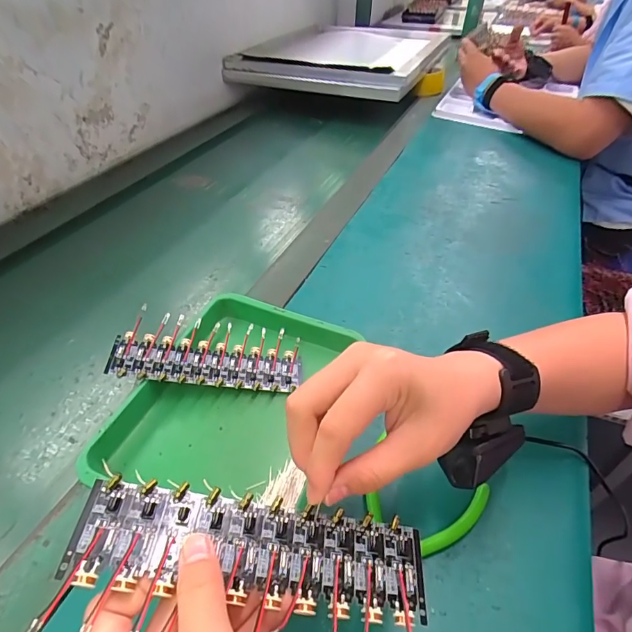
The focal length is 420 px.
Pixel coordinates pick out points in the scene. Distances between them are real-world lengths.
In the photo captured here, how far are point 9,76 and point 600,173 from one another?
1051mm

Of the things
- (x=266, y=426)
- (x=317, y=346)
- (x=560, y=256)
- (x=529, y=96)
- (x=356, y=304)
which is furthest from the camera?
(x=529, y=96)

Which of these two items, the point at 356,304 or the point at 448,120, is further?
the point at 448,120

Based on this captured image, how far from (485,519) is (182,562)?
0.731 feet

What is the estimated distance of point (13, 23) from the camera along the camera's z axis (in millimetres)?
545

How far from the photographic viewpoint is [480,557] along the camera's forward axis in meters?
0.287

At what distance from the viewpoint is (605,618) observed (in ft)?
1.033

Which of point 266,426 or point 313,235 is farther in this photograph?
point 313,235

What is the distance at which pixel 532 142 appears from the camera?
818 mm

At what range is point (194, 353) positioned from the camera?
1.217 ft

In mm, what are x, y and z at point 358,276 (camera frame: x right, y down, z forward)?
(50, -47, 495)

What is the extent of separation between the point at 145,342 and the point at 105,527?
202mm

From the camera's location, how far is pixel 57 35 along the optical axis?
59.4cm

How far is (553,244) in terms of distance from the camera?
559 mm

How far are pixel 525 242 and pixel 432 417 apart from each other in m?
0.445

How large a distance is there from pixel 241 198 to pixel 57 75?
1.054 feet

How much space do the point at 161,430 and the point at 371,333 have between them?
22.0 centimetres

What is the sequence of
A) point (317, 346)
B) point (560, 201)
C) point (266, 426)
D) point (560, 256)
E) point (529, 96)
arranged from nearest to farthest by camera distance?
1. point (266, 426)
2. point (317, 346)
3. point (560, 256)
4. point (560, 201)
5. point (529, 96)

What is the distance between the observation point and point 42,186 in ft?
2.136

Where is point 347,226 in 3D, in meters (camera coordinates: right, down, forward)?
(0.044, -0.124, 0.575)

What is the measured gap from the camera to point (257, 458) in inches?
13.09

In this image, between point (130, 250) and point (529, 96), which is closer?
point (130, 250)

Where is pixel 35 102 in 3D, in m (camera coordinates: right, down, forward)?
(-0.407, -0.310, 0.605)
